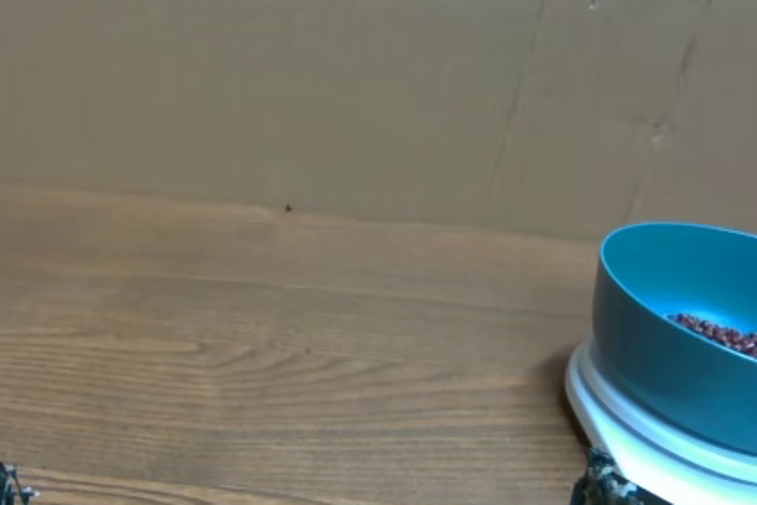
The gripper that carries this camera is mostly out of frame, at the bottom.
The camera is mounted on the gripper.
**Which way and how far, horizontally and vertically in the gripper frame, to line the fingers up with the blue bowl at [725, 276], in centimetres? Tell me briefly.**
It's 28.2 centimetres to the right and 8.8 centimetres down.

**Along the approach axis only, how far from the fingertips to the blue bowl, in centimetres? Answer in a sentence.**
Measured along the approach axis, the fingertips are short of the blue bowl by 27.7 centimetres.

